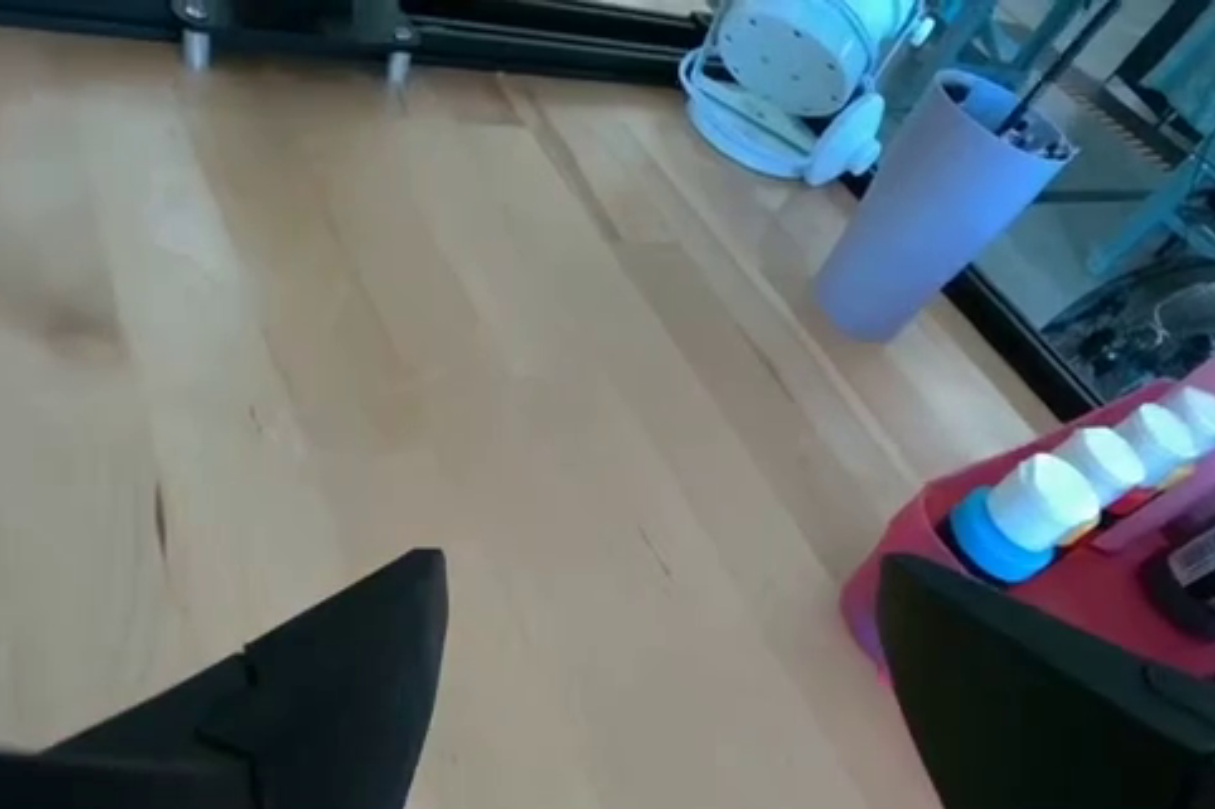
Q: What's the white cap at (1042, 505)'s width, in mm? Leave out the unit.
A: 32
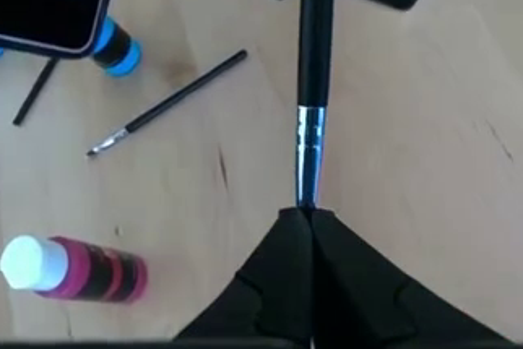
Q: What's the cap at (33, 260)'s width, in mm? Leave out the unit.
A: 33
